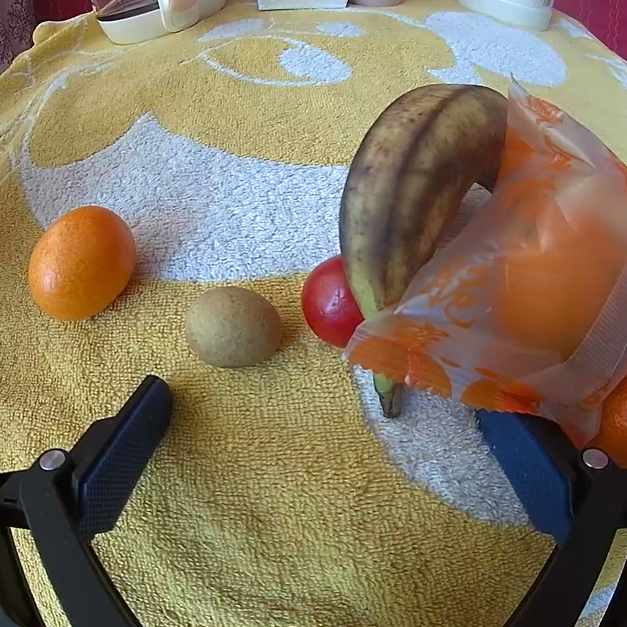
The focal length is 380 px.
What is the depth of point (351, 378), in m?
0.11
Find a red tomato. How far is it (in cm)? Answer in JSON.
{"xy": [331, 314], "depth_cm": 10.6}
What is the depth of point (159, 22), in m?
0.28
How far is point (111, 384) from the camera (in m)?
0.11
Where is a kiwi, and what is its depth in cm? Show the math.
Position in the image: (233, 328)
Edges: (185, 326), (281, 326)
Span in the image = 281 - 185 = 96 px
Real span ≈ 2.8 cm
Depth = focal length · real span / span in the image = 380 · 2.8 / 96 = 11.1 cm
